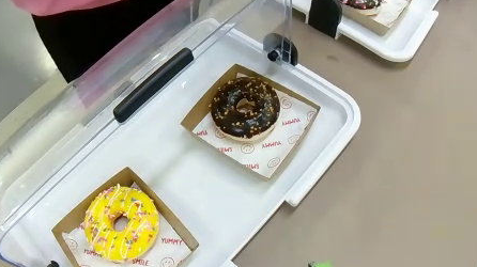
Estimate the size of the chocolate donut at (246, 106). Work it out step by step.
Physical size ≈ 9.2 cm
Opposite edges: (213, 98), (277, 119)
Size in the image = √((277 − 213)² + (119 − 98)²) = 67 px
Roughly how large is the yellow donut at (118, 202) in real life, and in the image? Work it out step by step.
Physical size ≈ 9.2 cm
Opposite edges: (105, 190), (138, 256)
Size in the image = √((138 − 105)² + (256 − 190)²) = 74 px
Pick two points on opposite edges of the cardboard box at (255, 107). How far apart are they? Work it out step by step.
Physical size ≈ 12.4 cm
Opposite edges: (226, 156), (272, 81)
Size in the image = √((272 − 226)² + (156 − 81)²) = 88 px
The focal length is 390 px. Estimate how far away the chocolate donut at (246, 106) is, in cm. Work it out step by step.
Depth = focal length × physical size / size in the image = 390 × 9.2 / 67 = 53.6 cm
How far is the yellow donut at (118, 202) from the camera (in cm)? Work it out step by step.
Depth = focal length × physical size / size in the image = 390 × 9.2 / 74 = 48.5 cm
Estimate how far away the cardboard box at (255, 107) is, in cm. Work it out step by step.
Depth = focal length × physical size / size in the image = 390 × 12.4 / 88 = 55.0 cm
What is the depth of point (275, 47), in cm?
52.6
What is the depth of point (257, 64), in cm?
57.5
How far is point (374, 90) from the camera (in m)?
0.53
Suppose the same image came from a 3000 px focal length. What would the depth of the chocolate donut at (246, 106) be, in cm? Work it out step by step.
Depth = focal length × physical size / size in the image = 3000 × 9.2 / 67 = 411.9 cm
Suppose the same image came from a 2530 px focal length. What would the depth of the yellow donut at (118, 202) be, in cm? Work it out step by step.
Depth = focal length × physical size / size in the image = 2530 × 9.2 / 74 = 314.5 cm
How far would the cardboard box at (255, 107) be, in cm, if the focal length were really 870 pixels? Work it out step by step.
Depth = focal length × physical size / size in the image = 870 × 12.4 / 88 = 122.6 cm
